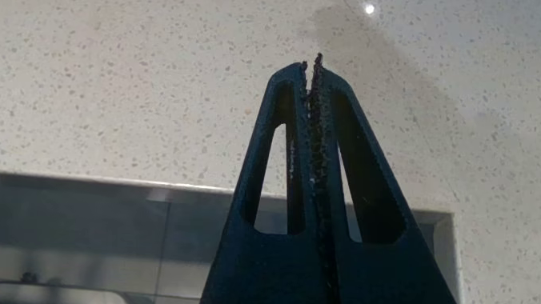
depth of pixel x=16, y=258 111.1 centimetres
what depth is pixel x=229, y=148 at 35.9 centimetres
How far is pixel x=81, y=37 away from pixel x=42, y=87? 4.9 centimetres
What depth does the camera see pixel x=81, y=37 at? 38.2 centimetres
